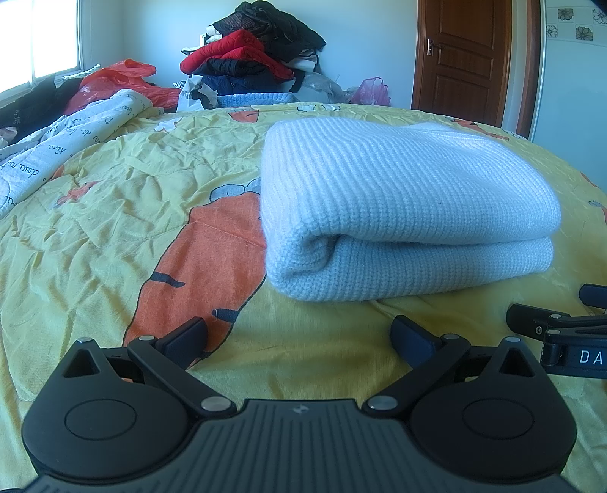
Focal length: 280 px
From the lens, the surface at x=441, y=273 is about 5.9 inches away.
Out of the surface at x=107, y=93 and the surface at x=337, y=279, closest to the camera is the surface at x=337, y=279.
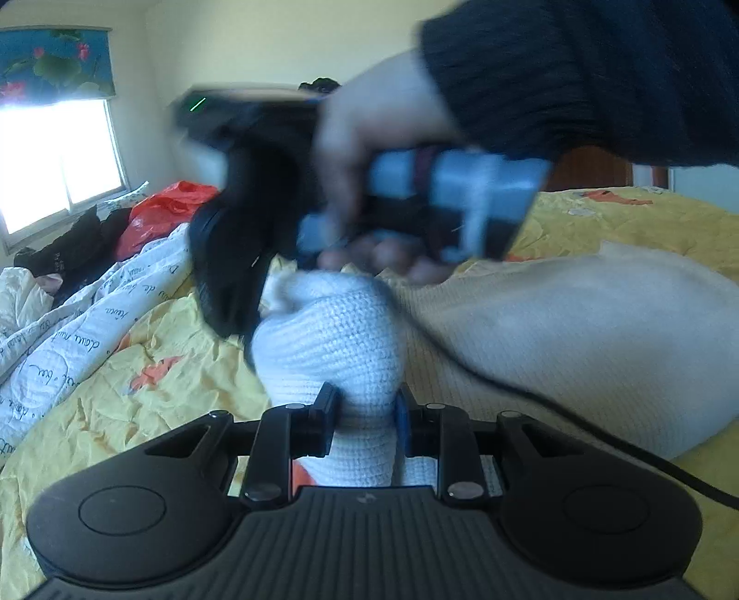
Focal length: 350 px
From the lens, the surface at x=278, y=470 is about 2.7 inches away.
Out of the surface at x=279, y=54 and the surface at x=460, y=374, closest to the camera is the surface at x=460, y=374.
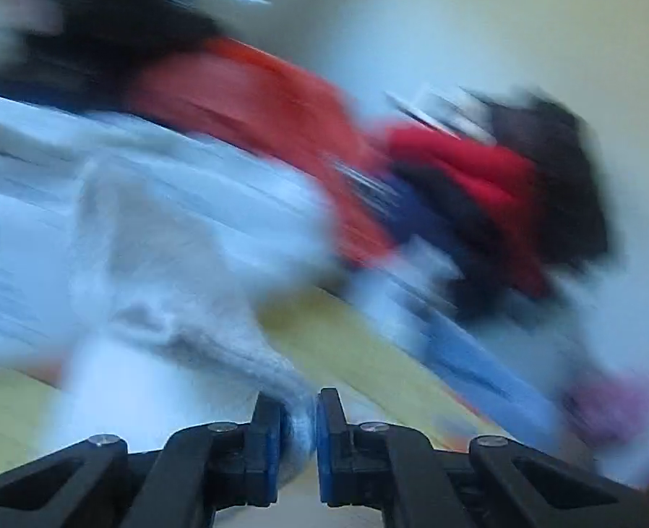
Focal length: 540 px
From the lens, the surface at x=386, y=53 is about 91.6 inches away.
Out of the surface at x=227, y=474 and the surface at x=466, y=365, closest to the camera is the surface at x=227, y=474.
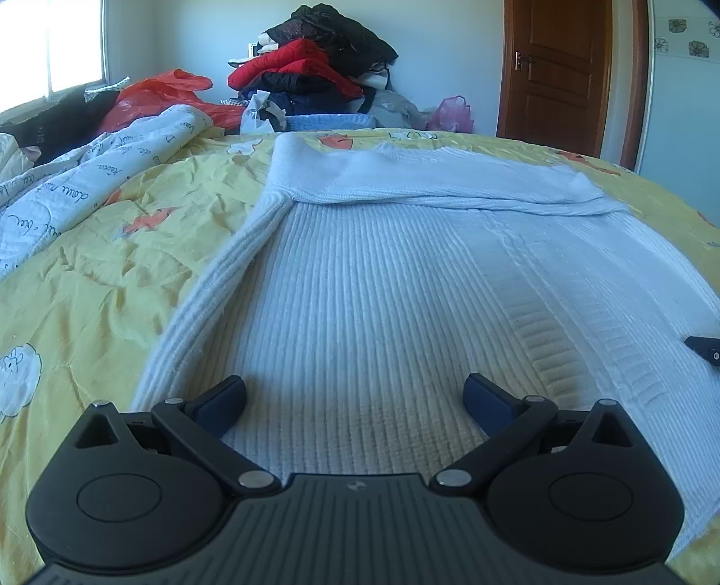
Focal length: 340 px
From the lens, the surface at x=143, y=75 is about 69.0 inches away.
Out of the surface at x=428, y=51 and the surface at x=102, y=142, closest to the camera is the surface at x=102, y=142.
